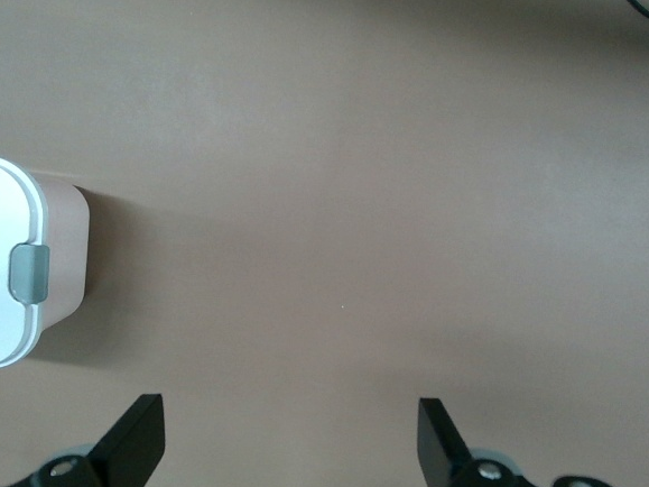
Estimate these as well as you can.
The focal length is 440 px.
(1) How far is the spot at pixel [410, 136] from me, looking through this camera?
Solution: Its depth is about 590 mm.
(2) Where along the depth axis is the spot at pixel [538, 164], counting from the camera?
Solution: I'd say 588 mm.
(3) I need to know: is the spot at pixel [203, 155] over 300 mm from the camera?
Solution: yes
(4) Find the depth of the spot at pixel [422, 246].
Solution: Roughly 604 mm from the viewpoint.
